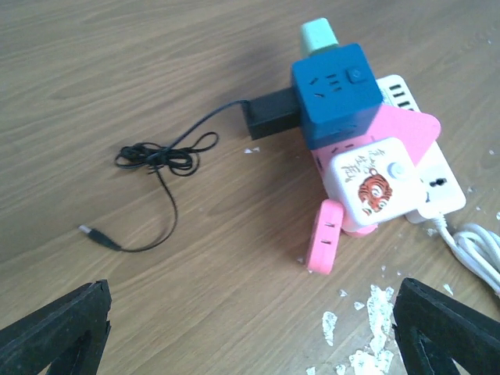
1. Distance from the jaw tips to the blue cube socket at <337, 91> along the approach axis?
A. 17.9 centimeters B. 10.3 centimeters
A
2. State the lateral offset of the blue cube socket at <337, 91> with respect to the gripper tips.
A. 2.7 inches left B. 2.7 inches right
B
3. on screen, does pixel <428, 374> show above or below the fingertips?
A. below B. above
A
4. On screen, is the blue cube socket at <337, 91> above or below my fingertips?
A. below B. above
B
